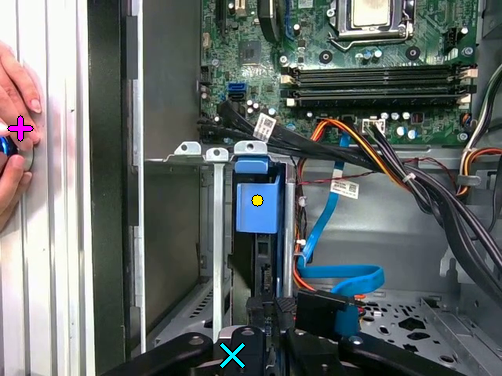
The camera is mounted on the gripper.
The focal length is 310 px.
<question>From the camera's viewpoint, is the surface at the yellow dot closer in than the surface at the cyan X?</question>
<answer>No</answer>
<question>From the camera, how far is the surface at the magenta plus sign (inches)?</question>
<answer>13.6</answer>
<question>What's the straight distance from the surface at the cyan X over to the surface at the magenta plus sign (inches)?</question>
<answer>14.8</answer>
